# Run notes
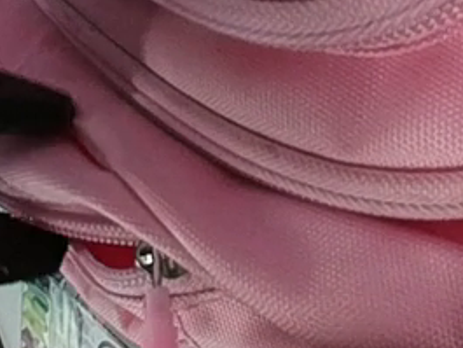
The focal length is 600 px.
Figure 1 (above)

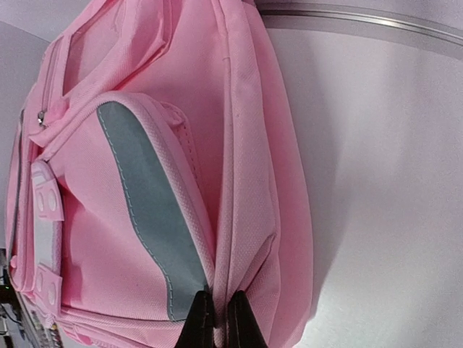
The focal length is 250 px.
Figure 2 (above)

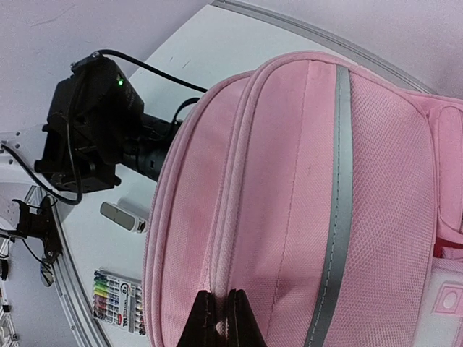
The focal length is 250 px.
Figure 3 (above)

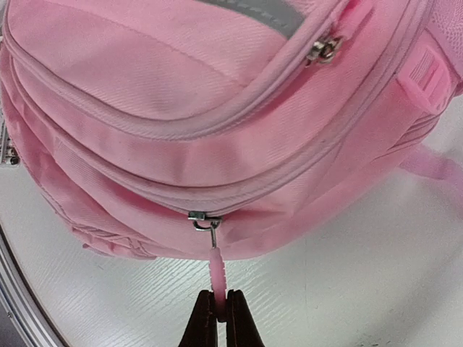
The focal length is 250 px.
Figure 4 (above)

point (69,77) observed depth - 9.3 cm
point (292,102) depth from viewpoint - 8.0 cm
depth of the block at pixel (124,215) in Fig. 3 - 41.0 cm
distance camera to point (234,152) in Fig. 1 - 10.7 cm
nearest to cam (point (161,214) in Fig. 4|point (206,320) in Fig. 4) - point (206,320) in Fig. 4
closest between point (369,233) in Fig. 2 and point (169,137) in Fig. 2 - point (169,137) in Fig. 2
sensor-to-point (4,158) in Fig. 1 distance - 11.5 cm
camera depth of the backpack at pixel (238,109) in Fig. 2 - 10.8 cm
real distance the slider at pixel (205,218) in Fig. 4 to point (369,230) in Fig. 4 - 13.6 cm
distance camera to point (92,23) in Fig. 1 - 13.1 cm
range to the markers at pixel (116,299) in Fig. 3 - 39.3 cm
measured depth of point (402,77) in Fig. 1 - 9.0 cm
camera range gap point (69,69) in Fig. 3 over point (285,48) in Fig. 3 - 7.1 cm
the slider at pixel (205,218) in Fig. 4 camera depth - 10.5 cm
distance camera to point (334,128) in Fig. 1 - 9.7 cm
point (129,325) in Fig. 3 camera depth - 36.5 cm
